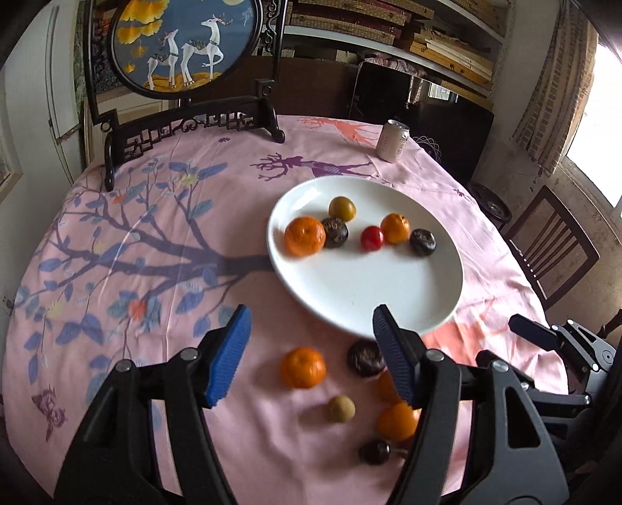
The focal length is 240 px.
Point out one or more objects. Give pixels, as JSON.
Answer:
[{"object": "blown-out window", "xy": [599, 128]}]

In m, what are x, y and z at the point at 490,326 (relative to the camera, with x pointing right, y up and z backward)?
(0.249, -0.111, -0.249)

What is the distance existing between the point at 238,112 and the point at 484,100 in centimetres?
155.7

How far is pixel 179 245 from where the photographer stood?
10.45 inches

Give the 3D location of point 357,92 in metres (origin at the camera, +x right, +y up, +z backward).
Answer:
(0.222, 0.744, -0.968)

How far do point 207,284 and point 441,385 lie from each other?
236 millimetres

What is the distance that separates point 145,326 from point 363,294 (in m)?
0.24

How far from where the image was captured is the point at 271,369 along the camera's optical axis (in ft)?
0.64

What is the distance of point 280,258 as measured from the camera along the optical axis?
0.24 metres

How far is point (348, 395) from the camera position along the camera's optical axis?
18.6 cm

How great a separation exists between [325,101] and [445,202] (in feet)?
2.96

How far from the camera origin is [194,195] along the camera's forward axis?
32.8 centimetres

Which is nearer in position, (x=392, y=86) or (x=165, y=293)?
(x=165, y=293)

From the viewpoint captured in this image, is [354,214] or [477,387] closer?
[477,387]

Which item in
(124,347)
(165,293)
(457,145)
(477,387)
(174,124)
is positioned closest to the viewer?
(477,387)

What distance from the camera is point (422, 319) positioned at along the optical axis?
23.3cm

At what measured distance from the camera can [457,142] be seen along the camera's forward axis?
3.800ft

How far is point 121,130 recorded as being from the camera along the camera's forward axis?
1.021ft
